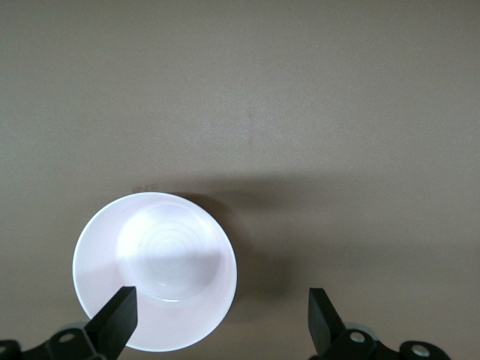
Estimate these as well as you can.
Question: Next target the white bowl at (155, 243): what gripper-frame move gets the fingertips there?
Answer: Left by 6.5 centimetres, then up by 0.2 centimetres, then forward by 8.9 centimetres.

